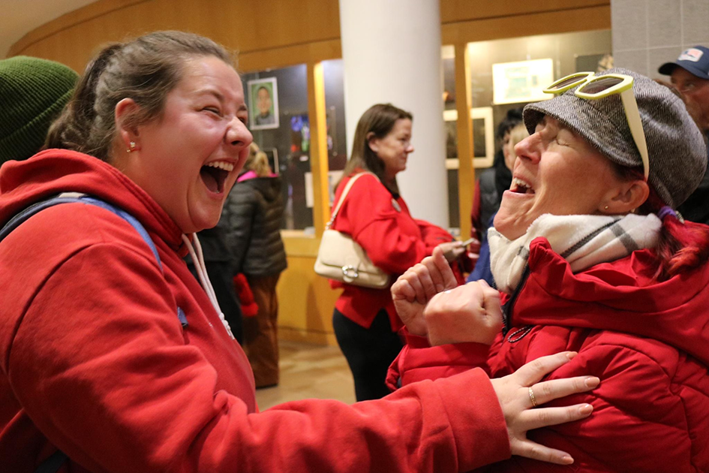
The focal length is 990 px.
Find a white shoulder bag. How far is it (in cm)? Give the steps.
Location: (346, 255)
Edges: (342, 191), (359, 285)
Apparent size = sqrt((359 - 342)^2 + (285 - 191)^2) = 96 px
Physical size: about 33.4 cm
Depth = focal length * physical size / apparent size = 990 * 33.4 / 96 = 344.4 cm
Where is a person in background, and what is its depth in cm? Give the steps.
Location: (380, 243)
Edges: (369, 399), (387, 103)
Apparent size = sqrt((387 - 369)^2 + (399 - 103)^2) = 297 px
Physical size: about 102.4 cm
Depth = focal length * physical size / apparent size = 990 * 102.4 / 297 = 341.3 cm
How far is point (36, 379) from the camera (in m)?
1.860
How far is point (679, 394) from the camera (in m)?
1.966
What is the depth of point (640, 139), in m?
2.041
